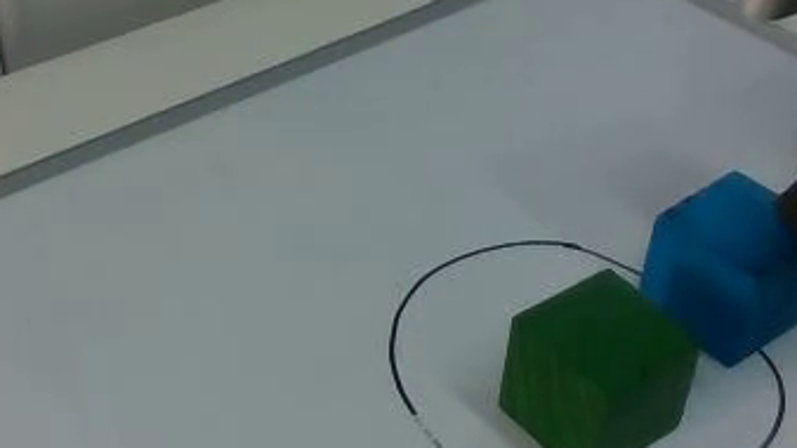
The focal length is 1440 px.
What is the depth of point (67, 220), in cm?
66.1
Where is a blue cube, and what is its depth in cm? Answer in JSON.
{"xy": [727, 272], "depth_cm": 54.0}
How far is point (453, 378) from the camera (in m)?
0.572
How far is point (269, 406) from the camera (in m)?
0.563
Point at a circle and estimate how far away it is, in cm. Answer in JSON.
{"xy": [444, 354], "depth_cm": 58.1}
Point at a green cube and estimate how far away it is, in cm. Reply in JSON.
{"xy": [597, 380], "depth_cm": 49.7}
